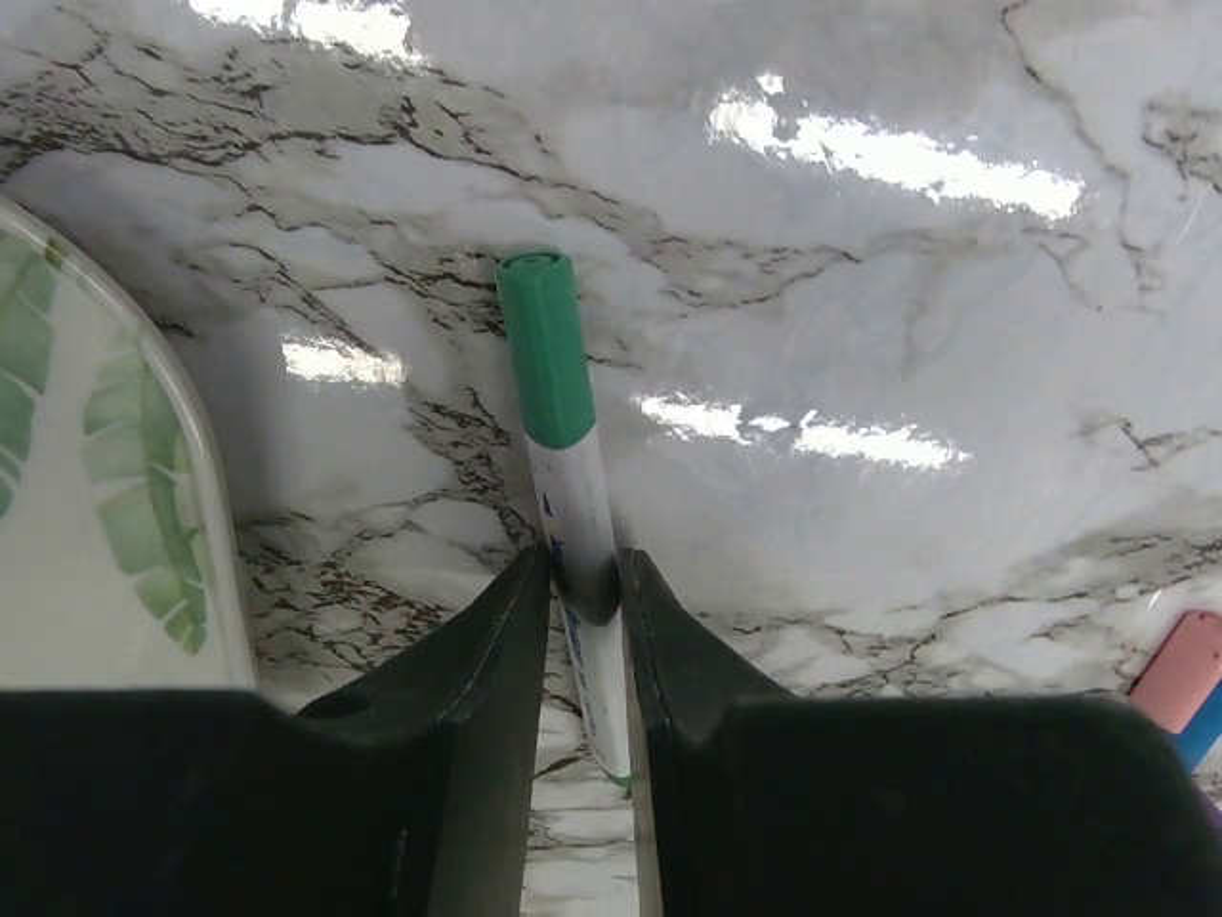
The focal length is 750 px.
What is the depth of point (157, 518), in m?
0.131
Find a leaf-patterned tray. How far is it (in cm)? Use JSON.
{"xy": [117, 533], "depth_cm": 13.2}
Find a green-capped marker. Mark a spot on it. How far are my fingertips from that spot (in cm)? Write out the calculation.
Where the fingertips would meet: at (584, 562), depth ≈ 14.9 cm
Green-capped marker: at (537, 287), depth ≈ 11.3 cm
Forward = object depth - fingertip depth = 11.3 - 14.9 = -3.6 cm
Right of the fingertips ≈ -0.6 cm
Down from the fingertips ≈ -4.6 cm
Total distance = √(forward² + right² + down²) = √((-3.6)² + (-0.6)² + (-4.6)²) = 5.9 cm
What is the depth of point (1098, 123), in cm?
12.0
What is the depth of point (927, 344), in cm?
13.7
